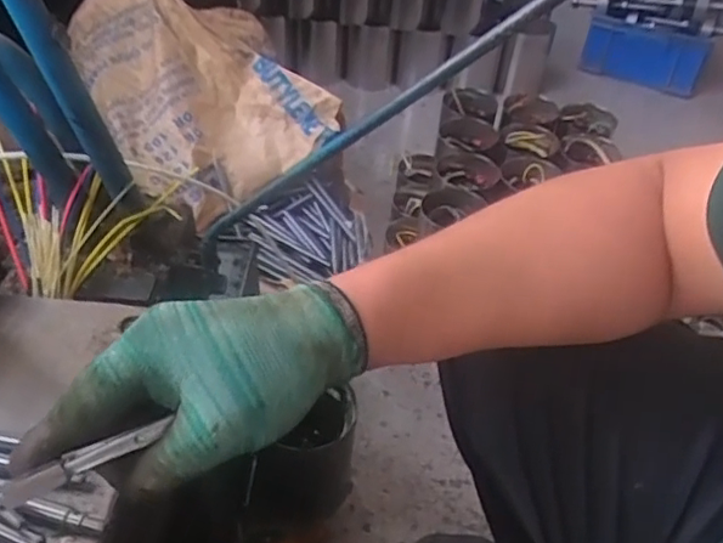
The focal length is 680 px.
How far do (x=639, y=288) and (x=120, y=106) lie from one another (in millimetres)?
858

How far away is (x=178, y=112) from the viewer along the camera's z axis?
40.01 inches

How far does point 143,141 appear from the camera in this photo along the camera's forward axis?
1018 millimetres

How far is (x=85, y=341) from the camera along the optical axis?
1.567 feet

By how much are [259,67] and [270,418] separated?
851mm

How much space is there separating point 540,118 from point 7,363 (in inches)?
34.74

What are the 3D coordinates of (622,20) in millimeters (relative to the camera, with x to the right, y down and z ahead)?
(601, -579, 1574)

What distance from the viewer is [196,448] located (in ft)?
0.978

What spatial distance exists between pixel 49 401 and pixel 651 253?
39.2cm

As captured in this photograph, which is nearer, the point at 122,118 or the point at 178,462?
the point at 178,462

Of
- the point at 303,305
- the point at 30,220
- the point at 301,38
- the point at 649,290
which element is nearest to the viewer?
the point at 303,305

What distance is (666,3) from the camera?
1585mm

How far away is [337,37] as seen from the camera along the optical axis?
155.2 cm

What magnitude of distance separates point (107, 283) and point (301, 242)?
1.541 feet

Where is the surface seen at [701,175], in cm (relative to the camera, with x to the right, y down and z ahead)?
(19.9, -5.6, 39.9)

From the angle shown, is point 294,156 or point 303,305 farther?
point 294,156

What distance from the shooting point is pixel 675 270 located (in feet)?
1.333

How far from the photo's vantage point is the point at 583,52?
1643 mm

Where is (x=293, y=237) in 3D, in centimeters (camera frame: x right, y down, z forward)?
(-11.0, -5.5, 109.1)

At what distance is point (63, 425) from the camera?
29.9cm

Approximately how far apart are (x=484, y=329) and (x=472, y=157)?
0.668 metres

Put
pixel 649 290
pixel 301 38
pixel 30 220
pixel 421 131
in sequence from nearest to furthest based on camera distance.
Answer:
pixel 649 290
pixel 30 220
pixel 421 131
pixel 301 38

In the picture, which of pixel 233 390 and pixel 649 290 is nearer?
pixel 233 390
